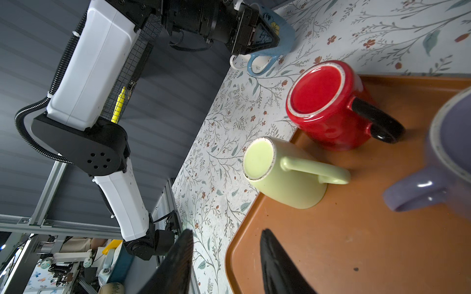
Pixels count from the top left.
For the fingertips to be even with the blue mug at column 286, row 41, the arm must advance 13.3 inches.
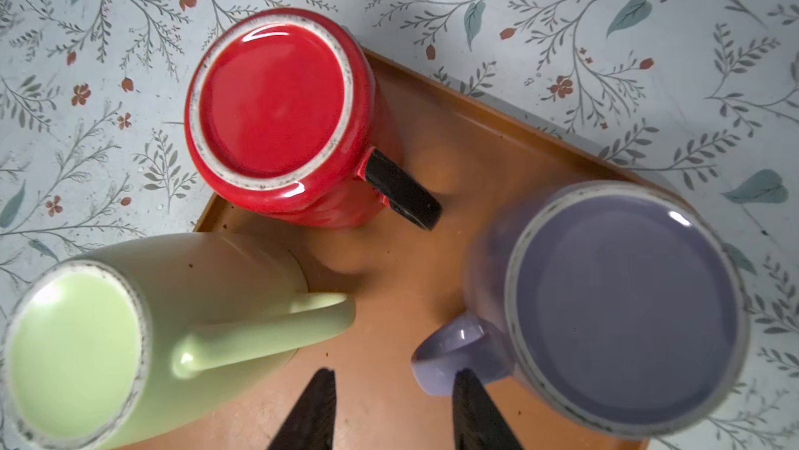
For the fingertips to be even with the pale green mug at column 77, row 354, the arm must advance 0.7 inches.
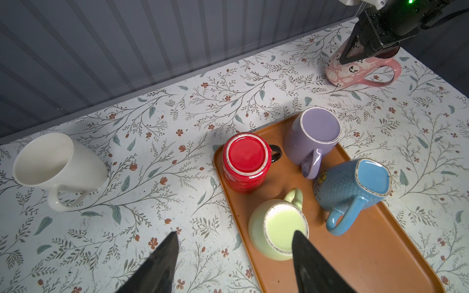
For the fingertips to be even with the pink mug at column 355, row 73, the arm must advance 13.1 inches.
